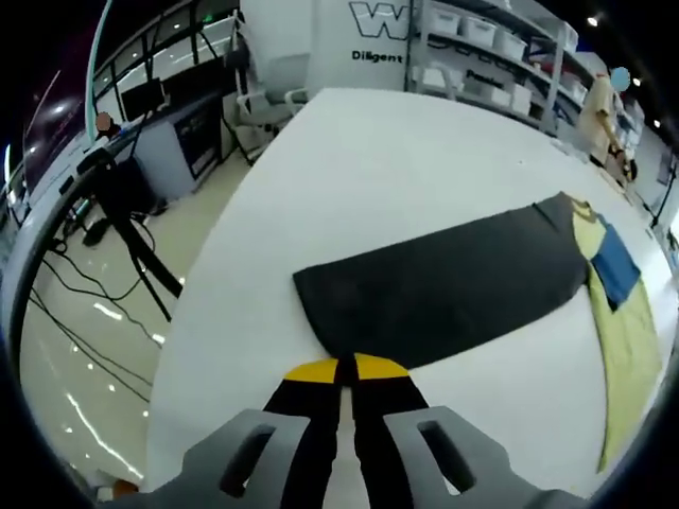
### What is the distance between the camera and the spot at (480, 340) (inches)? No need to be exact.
5 inches.

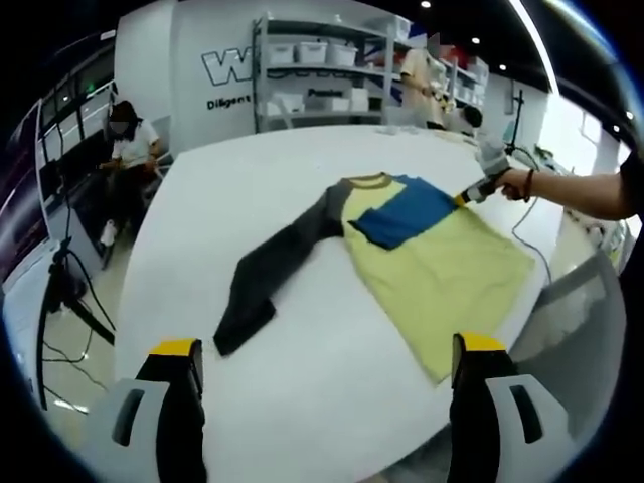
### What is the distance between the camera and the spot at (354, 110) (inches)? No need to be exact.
87 inches.

